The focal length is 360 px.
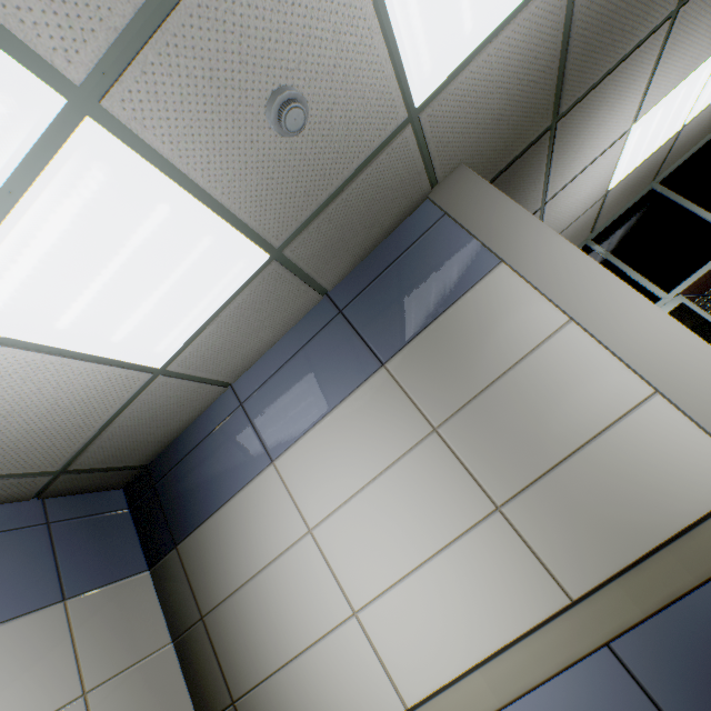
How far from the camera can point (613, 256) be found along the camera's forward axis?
4.86 meters

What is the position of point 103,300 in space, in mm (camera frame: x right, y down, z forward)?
(-1129, -247, 1596)

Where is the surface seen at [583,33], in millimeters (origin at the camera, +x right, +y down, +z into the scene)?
(1325, -1866, 2062)

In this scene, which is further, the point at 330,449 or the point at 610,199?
the point at 610,199

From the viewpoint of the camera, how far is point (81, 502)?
2576 millimetres

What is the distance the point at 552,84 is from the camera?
2236 mm

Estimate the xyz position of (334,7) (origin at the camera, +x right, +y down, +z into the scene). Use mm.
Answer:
(-74, -1246, 1271)

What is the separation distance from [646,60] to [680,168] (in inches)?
122

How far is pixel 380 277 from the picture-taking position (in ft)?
7.80

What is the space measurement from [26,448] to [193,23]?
222 centimetres

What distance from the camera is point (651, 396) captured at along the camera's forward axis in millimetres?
1674

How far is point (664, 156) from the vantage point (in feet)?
14.3

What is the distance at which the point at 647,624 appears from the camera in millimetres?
1514

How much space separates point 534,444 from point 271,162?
185cm

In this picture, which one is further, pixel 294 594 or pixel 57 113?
pixel 294 594

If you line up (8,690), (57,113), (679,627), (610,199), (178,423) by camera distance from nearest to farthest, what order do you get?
(57,113)
(679,627)
(8,690)
(178,423)
(610,199)

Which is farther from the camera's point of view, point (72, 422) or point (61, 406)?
point (72, 422)

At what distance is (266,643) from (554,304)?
259 centimetres

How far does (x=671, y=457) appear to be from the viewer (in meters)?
1.60

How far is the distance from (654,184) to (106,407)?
6703mm

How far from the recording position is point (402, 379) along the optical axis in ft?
7.11

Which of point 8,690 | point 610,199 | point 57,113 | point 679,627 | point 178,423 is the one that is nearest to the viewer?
point 57,113

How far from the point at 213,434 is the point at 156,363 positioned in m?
0.80
